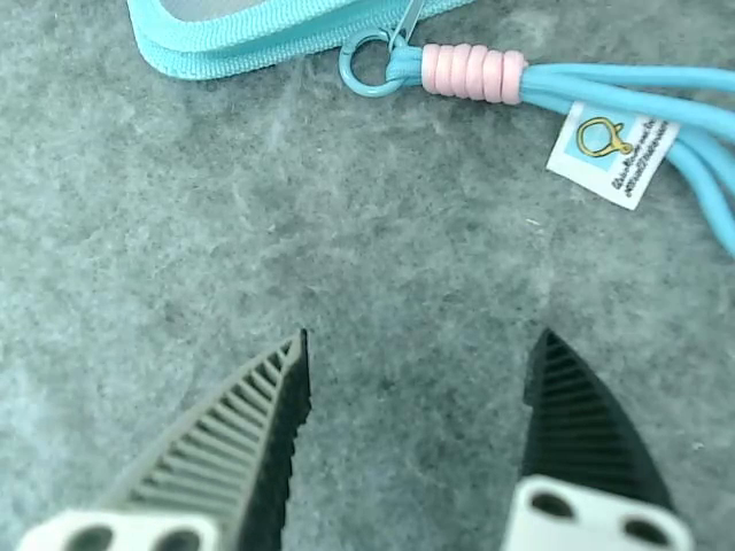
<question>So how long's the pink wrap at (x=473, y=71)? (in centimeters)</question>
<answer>2.8 cm</answer>
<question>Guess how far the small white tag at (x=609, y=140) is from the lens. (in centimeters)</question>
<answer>14.7 cm</answer>
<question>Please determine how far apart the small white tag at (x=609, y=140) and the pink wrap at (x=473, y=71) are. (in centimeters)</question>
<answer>4.3 cm</answer>
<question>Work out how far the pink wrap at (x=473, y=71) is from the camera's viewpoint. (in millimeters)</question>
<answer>147 mm</answer>
